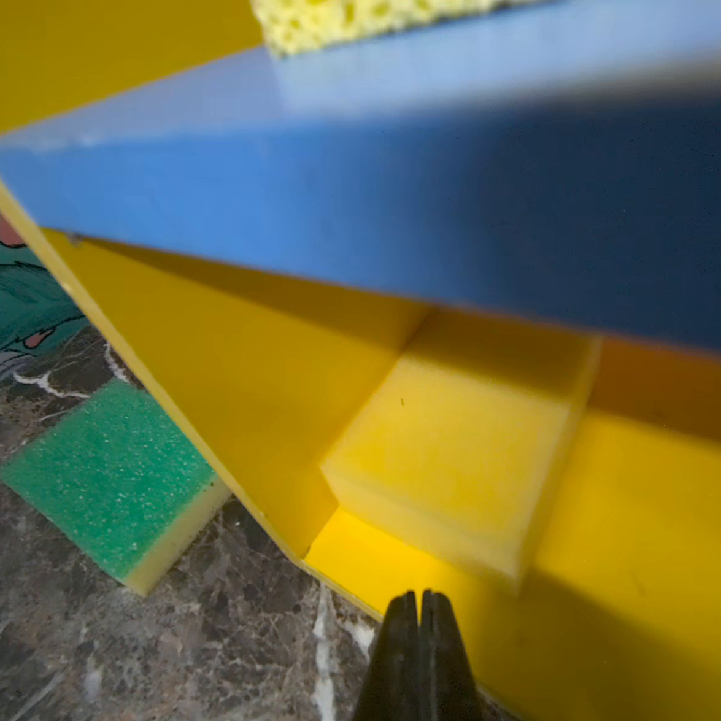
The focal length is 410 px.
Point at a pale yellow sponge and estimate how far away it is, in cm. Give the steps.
Position in the image: (445, 458)
Edge pixels: (378, 388), (561, 466)
Apparent size = sqrt((561 - 378)^2 + (466 - 388)^2) = 199 px
Real size ≈ 7.0 cm
Distance from the camera = focal length * real size / apparent size = 410 * 7.0 / 199 = 14.4 cm
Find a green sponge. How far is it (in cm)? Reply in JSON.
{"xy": [114, 474], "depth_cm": 19.1}
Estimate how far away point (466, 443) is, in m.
0.14
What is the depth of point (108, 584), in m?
0.17
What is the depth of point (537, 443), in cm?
13.0
